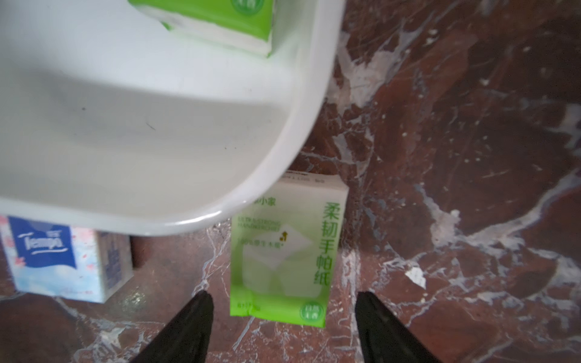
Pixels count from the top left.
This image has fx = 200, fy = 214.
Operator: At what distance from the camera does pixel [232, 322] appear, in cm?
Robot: 14.6
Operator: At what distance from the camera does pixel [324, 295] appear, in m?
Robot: 0.103
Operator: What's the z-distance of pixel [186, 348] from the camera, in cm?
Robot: 7.1
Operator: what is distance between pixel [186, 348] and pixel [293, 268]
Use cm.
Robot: 5.0
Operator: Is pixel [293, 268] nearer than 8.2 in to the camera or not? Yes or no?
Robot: yes
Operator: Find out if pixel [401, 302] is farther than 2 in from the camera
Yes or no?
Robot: yes
